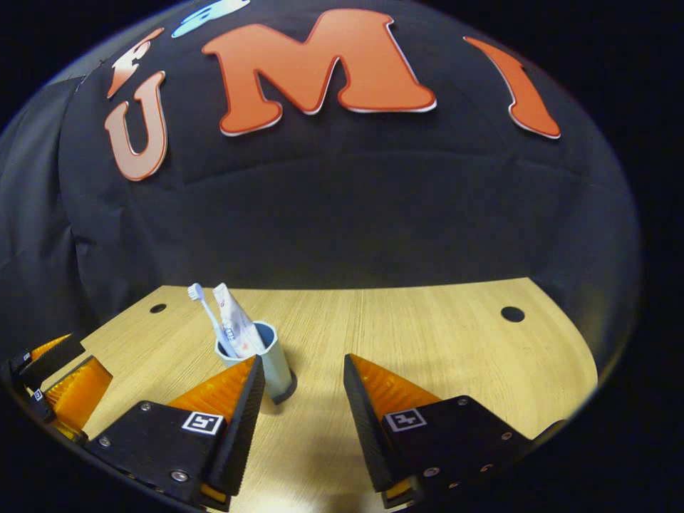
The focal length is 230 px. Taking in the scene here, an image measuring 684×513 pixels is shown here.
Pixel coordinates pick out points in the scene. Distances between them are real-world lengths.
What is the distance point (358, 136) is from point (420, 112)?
0.370 feet

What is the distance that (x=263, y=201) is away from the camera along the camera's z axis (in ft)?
1.310

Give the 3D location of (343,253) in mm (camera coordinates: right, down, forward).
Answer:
(4, -7, 457)

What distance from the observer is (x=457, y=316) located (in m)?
0.381

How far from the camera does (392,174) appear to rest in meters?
0.348

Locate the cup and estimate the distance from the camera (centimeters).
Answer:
(273,362), 21.5 centimeters

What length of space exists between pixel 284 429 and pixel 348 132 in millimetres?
476

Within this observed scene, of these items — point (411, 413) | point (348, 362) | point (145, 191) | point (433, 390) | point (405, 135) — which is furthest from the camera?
point (145, 191)

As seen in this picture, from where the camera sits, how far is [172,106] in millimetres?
257

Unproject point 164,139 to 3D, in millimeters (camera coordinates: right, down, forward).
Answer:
(-345, -285, 304)

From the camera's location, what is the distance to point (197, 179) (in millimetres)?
371

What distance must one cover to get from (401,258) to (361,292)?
0.119m

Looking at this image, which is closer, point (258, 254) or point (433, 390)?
point (433, 390)

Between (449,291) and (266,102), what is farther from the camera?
(449,291)

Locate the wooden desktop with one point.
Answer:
[446, 342]

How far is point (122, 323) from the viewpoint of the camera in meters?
0.372

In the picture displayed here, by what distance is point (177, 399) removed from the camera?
6.6 centimetres

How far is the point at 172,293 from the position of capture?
527 millimetres

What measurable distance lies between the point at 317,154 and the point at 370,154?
0.281ft

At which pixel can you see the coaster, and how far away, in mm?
[287, 394], 245 mm

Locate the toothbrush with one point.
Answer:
(197,293)
